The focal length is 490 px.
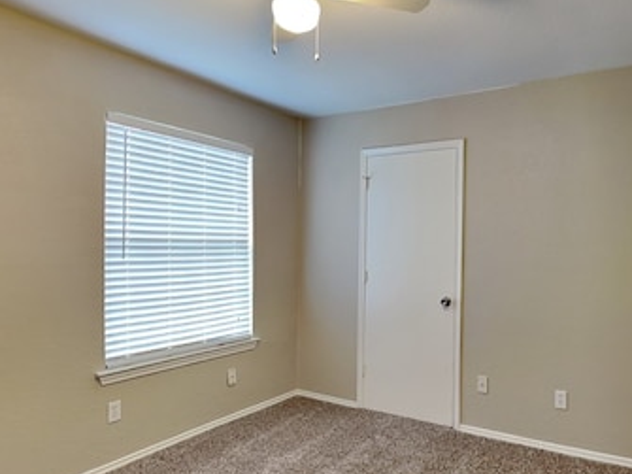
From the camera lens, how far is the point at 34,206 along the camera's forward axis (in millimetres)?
2718

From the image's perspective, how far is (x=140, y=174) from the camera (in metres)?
3.19

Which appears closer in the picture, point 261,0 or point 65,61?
point 261,0

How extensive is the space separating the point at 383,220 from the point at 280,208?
88cm

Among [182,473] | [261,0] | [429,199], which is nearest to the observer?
[261,0]

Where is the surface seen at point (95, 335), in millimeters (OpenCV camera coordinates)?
(-1196, 566, 2914)

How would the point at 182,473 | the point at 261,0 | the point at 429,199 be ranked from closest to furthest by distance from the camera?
the point at 261,0 < the point at 182,473 < the point at 429,199

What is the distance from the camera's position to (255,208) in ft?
12.9

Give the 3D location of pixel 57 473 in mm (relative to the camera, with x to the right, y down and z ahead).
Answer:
(-1324, 1246, 2676)

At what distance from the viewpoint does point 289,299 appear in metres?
4.21

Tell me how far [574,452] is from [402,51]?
259cm

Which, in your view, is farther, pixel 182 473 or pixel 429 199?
pixel 429 199

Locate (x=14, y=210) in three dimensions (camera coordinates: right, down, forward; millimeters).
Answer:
(-1404, -100, 2640)

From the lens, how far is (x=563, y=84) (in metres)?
2.99

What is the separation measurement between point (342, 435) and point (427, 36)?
98.1 inches

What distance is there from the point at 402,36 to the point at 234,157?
163 centimetres

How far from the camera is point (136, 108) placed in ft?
10.4

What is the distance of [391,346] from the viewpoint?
3.67 meters

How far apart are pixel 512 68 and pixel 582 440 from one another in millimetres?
2321

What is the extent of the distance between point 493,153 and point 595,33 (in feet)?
3.27

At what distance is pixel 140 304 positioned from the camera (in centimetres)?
315

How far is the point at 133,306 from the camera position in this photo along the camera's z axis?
3.11m

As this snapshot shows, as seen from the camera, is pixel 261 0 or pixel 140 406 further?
pixel 140 406
